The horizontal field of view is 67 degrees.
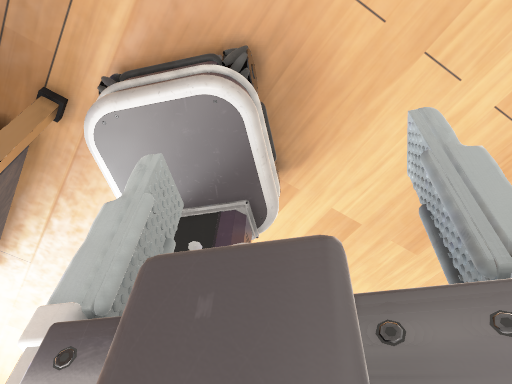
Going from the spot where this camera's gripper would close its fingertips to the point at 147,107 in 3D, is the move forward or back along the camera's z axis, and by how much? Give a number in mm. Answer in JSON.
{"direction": "forward", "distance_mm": 657}

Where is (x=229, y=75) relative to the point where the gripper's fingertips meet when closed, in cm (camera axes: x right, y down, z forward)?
(-6.9, -24.1, 68.6)

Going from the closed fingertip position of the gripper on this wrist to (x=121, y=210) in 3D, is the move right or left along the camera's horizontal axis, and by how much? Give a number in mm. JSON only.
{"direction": "left", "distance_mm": 56}

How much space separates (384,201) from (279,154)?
1.249ft

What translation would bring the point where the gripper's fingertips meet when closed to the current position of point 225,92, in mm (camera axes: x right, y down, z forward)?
(-73, -190, 631)

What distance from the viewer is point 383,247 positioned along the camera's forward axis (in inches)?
53.97

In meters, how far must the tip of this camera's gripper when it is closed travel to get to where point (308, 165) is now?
1.03

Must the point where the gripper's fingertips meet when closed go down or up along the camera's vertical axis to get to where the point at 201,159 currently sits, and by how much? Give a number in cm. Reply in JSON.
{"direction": "up", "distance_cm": 6.2}

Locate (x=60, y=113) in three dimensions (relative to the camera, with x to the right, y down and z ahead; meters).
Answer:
(-0.542, -0.218, 1.077)

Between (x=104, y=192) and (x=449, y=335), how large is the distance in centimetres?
133.0

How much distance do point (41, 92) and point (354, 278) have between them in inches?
47.42

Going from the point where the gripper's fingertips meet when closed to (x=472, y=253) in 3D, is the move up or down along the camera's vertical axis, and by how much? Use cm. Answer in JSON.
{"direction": "down", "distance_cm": 2.6}

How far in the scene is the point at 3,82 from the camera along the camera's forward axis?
1061mm

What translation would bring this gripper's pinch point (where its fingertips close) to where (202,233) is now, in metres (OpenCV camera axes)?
(-0.136, 0.109, 0.747)

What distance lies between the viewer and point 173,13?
0.93 meters

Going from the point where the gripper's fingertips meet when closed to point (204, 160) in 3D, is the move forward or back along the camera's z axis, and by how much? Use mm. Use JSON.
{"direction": "forward", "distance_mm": 731}

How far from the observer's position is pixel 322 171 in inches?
46.73

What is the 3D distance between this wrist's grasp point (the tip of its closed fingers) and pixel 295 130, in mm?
967

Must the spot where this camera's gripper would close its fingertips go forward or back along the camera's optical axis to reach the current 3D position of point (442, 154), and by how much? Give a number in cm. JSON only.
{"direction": "back", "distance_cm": 4.2}

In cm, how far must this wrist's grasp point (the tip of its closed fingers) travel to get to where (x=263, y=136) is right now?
72.6
